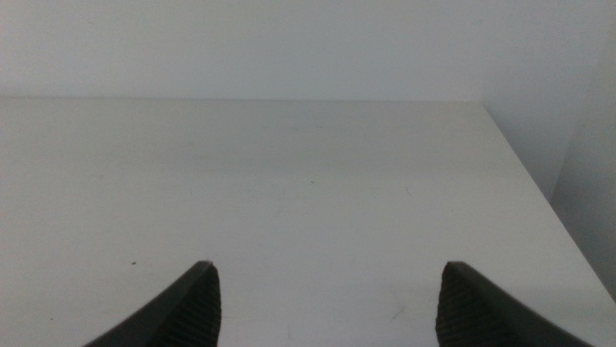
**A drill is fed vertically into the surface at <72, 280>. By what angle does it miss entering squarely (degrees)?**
Roughly 0°.

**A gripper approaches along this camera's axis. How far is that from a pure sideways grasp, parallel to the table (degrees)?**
Roughly 31°.

